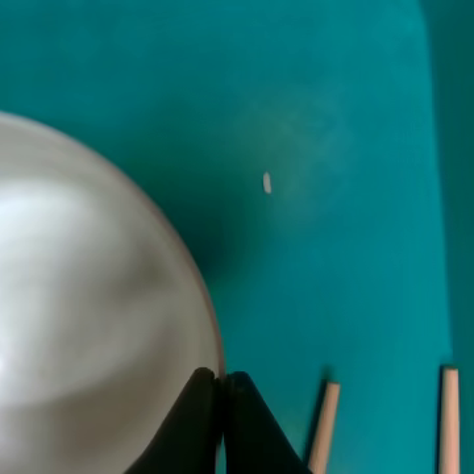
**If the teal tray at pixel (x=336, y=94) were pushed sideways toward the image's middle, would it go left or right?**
left

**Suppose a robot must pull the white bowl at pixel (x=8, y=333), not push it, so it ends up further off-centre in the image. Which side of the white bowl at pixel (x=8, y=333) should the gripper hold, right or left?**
left

